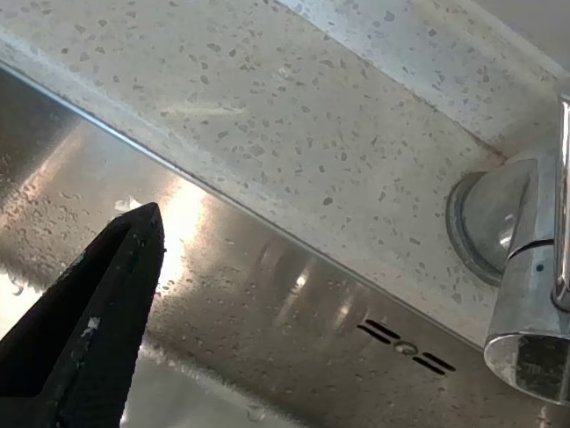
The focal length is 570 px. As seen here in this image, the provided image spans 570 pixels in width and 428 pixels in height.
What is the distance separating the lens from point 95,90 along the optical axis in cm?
23.0

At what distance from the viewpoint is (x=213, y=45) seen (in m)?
0.256

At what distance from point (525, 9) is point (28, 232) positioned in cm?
28.2

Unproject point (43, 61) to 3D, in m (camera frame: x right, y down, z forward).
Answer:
(-0.091, -0.057, 0.227)

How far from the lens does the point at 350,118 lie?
0.264m

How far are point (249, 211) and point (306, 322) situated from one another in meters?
0.082

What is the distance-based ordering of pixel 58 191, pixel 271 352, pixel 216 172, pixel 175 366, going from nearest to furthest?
pixel 216 172
pixel 58 191
pixel 271 352
pixel 175 366

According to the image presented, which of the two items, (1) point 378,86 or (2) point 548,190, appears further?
(1) point 378,86

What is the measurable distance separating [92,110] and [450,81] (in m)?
0.156

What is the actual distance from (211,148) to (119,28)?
0.062m

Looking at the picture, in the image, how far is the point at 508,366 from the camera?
17.6cm

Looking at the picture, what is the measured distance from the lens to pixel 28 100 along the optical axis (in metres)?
0.235

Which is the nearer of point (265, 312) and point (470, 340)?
point (470, 340)

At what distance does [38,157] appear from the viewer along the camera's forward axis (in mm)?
268

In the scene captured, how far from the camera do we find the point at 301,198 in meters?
0.243

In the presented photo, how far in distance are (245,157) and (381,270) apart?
0.074 meters

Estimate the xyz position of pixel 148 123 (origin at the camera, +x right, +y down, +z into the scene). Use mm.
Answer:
(-53, -36, 233)

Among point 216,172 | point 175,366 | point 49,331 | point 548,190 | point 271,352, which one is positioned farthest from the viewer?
point 175,366

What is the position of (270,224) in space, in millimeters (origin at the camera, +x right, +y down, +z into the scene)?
(-6, 4, 238)

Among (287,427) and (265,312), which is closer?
(265,312)

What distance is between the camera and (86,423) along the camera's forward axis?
0.263ft

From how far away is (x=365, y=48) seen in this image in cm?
27.0

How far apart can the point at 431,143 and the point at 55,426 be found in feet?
0.748
